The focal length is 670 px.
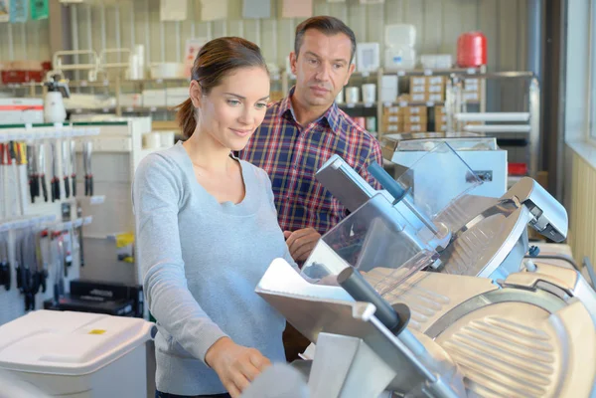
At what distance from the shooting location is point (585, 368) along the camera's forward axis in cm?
78

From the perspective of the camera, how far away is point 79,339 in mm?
1873

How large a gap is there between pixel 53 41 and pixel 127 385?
26.5 feet

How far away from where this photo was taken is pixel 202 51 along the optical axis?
4.58 ft

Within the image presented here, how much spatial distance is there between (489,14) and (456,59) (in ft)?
2.20

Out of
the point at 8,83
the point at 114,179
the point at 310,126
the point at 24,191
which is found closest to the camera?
the point at 310,126

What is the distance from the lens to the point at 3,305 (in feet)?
13.1

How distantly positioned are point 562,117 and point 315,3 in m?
3.95

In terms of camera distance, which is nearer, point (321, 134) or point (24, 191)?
point (321, 134)

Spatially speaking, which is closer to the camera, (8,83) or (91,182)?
(91,182)

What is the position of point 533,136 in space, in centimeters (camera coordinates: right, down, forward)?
(201, -53, 574)

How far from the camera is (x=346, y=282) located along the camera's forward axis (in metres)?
0.61

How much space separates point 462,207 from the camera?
57.5 inches

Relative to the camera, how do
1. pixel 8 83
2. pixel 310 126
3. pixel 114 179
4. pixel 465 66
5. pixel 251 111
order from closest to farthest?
pixel 251 111 → pixel 310 126 → pixel 114 179 → pixel 465 66 → pixel 8 83

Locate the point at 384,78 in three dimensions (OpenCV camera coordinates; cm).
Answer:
(96, -133, 746)

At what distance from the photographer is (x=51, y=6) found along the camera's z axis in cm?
895

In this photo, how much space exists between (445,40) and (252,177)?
23.5ft

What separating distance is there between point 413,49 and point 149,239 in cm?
726

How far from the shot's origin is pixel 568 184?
5.32 m

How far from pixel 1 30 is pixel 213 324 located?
32.0ft

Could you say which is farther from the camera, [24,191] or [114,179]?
[114,179]

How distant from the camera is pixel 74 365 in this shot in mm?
1736

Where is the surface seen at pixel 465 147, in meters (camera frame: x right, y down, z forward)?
(0.60, -0.18, 2.40)
